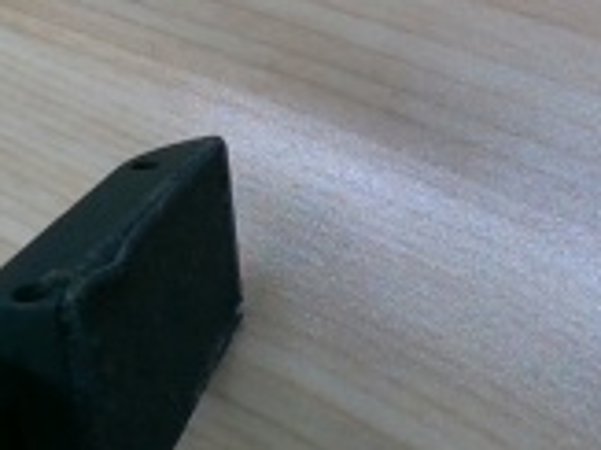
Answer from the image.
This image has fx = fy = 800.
How much farther away does the surface at 503,400 sit than the surface at 149,282?
(A) 8.8 cm
(B) 4.2 cm
(C) 2.0 cm
(D) 1.0 cm
(C)

How much farther away does the surface at 38,42 sit than the surface at 226,403?
(A) 5.2 cm
(B) 1.5 cm
(C) 9.7 cm
(D) 2.8 cm
(D)

Find the depth of the surface at 282,105.
(A) 20.4 cm
(B) 12.0 cm
(C) 4.1 cm
(D) 7.0 cm
(B)

Distance of the surface at 370,367 relative to the surface at 149,282?
(A) 2.0 cm
(B) 6.5 cm
(C) 3.6 cm
(D) 11.9 cm
(C)

I want to know how far the surface at 370,367 is from the camera.
(A) 10.2 cm
(B) 38.2 cm
(C) 19.8 cm
(A)

Looking at this photo, what's the depth of the surface at 554,193?
(A) 10.6 cm
(B) 6.7 cm
(C) 4.2 cm
(A)

Please give distance of the surface at 282,105 from the surface at 38,42.
(A) 4.0 cm
(B) 2.3 cm
(A)

